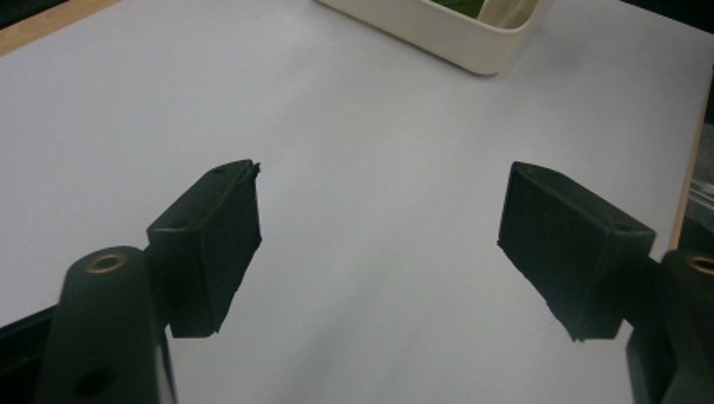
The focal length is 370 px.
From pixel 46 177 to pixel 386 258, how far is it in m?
0.230

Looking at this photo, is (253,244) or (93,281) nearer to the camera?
(93,281)

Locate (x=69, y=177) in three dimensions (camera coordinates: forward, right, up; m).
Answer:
(0.240, -0.190, 0.016)

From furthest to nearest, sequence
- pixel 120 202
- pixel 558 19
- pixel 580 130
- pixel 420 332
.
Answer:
pixel 558 19 → pixel 580 130 → pixel 120 202 → pixel 420 332

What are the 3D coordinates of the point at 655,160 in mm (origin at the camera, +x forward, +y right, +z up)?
(281, 234, 31)

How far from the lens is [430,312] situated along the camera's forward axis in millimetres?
205

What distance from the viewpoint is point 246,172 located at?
0.316 feet

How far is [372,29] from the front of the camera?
1.154ft

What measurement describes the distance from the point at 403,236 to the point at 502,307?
0.070m

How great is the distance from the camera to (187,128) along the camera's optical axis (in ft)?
0.886

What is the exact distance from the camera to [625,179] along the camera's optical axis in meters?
0.269

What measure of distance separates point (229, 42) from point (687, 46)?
0.453 m

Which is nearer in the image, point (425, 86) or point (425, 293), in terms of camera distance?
point (425, 293)

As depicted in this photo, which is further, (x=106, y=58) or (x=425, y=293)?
(x=106, y=58)

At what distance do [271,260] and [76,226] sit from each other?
4.83 inches

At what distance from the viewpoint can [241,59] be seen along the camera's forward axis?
318 mm

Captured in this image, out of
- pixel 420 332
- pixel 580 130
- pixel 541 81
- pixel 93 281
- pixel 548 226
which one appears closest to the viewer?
pixel 93 281

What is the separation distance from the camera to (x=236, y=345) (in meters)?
0.189

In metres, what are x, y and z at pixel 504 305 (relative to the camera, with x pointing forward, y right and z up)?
(0.210, 0.086, -0.060)

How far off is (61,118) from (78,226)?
0.102 meters

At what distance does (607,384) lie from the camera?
190mm

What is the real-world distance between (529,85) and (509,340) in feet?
0.749

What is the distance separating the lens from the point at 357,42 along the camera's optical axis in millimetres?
340
